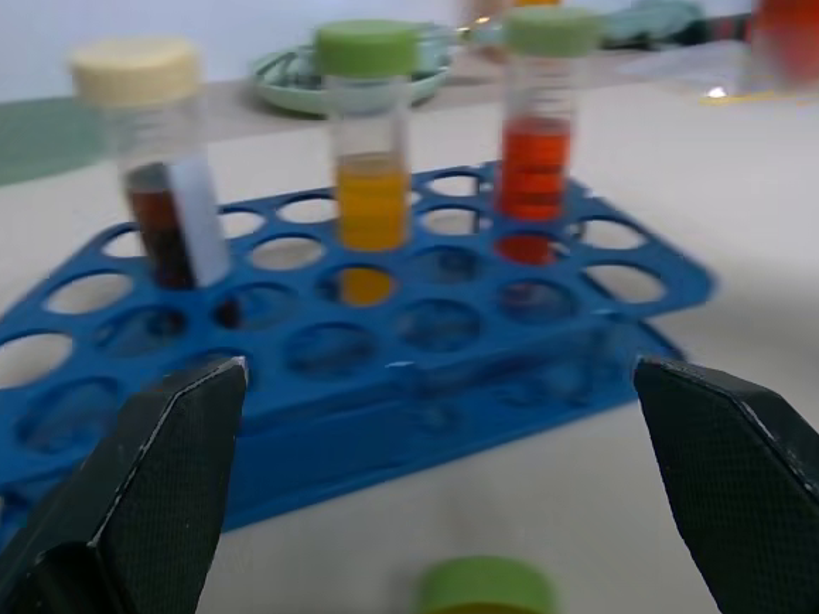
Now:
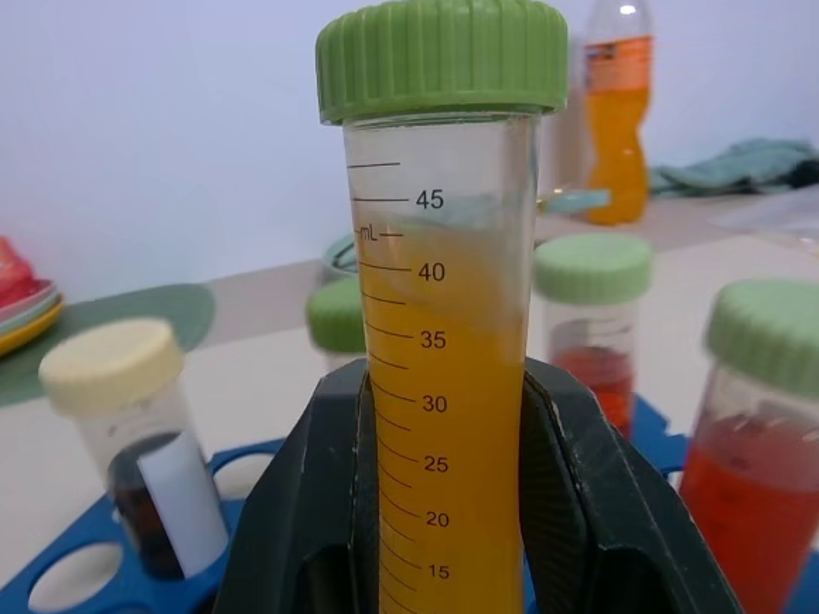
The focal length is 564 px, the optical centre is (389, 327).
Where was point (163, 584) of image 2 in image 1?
[180, 293]
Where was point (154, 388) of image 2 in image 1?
[179, 95]
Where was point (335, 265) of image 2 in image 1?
[260, 81]
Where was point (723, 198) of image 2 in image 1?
[624, 51]
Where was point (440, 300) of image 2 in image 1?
out of view
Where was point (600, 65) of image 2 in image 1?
out of view
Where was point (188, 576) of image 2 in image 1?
[202, 287]
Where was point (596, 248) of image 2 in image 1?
[564, 7]
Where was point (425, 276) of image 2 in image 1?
out of view
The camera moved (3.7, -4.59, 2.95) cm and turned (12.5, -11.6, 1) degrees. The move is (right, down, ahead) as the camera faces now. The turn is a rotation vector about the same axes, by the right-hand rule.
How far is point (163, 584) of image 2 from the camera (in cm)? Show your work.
Match in image 1: (180, 293)
Lens distortion: small
Without the rotation = (180, 293) rotated by (-12.5, 11.6, -1) degrees = (302, 418)
Shift in y = 418 - 584 = -166 px
Pixels from centre = 418 - 327 = 91 px
Depth = (focal length · move down - pixels from centre · move ahead) / shift = (564 · (-4.59) - 91 · 2.95) / (-166) = (-2588.76 - 268.45) / (-166) = -2857.21 / (-166) = 17.2 cm
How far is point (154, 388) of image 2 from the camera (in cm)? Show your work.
Match in image 1: (179, 95)
Lens distortion: small
Without the rotation = (179, 95) rotated by (-12.5, 11.6, -1) degrees = (308, 239)
Shift in x = 308 - 154 = 154 px
Pixels from centre = 308 - 389 = -81 px
Depth = (focal length · move right - pixels from centre · move ahead) / shift = (564 · 3.7 - (-81) · 2.95) / 154 = (2086.8 - (-238.95)) / 154 = 2325.75 / 154 = 15.1 cm
